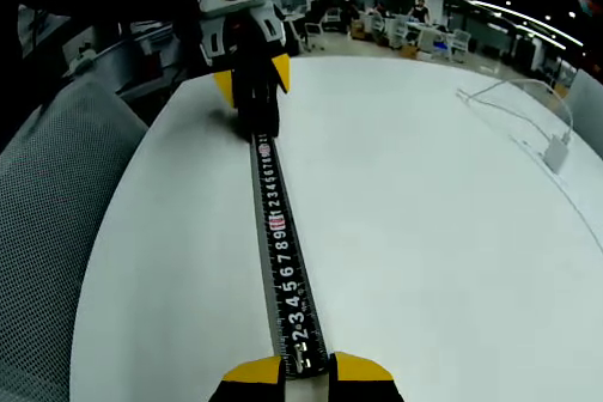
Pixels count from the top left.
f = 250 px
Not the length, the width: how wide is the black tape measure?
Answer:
2.6 cm
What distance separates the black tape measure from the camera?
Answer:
12.0 cm
